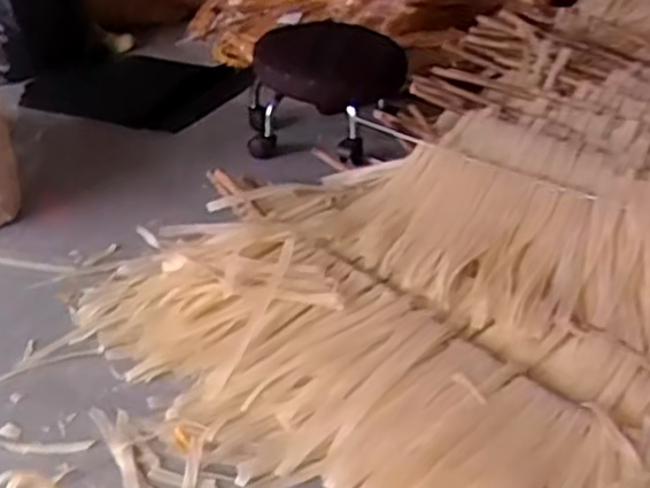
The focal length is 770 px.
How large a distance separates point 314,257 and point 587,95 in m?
0.567

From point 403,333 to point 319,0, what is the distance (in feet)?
4.856

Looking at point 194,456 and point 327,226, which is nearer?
point 194,456

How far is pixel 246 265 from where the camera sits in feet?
3.953

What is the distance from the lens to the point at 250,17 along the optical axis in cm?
239.3

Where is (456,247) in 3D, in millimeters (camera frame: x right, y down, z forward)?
(200, 5, 1193)

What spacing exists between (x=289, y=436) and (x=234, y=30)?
1.688 m

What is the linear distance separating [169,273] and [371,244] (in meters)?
0.329

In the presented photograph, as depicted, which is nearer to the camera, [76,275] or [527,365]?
[527,365]

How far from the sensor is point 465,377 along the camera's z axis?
984 mm

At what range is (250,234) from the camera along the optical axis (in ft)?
4.127

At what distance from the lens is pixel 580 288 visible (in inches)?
41.53

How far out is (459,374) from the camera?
0.985 metres

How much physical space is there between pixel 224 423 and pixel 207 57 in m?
1.662

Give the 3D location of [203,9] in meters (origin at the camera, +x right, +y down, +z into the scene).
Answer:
(-0.399, -0.768, 2.484)

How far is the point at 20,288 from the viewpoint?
1.299 meters

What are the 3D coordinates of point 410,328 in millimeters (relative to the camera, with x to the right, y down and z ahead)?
(116, 117, 1062)

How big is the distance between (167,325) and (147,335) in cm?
3.3

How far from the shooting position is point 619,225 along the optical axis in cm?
108.9

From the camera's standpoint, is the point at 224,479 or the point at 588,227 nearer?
the point at 224,479

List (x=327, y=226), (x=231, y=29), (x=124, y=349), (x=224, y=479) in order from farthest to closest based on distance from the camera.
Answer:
(x=231, y=29) > (x=327, y=226) > (x=124, y=349) > (x=224, y=479)

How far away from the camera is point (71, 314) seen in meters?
1.213

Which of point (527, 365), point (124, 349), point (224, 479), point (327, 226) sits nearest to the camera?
point (224, 479)
